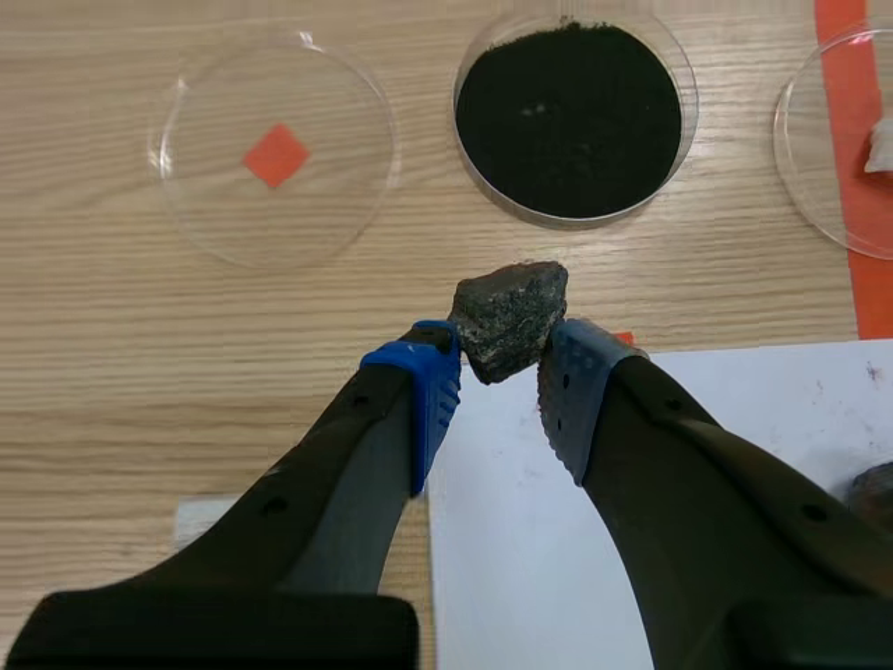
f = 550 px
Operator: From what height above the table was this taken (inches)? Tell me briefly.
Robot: It's 7.7 inches up.
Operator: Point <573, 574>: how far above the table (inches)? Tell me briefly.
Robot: It's 0.0 inches up.
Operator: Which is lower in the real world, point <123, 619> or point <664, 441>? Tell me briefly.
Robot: Point <664, 441> is lower.
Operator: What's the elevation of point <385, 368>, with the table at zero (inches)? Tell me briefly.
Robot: It's 3.1 inches up.
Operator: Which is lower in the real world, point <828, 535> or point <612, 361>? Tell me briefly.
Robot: Point <612, 361> is lower.
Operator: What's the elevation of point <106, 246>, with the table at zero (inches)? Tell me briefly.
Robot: Its height is 0.0 inches.
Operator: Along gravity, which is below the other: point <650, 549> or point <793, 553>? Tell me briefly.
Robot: Point <650, 549> is lower.
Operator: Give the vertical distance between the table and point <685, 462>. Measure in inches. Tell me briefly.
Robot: It's 4.1 inches up.
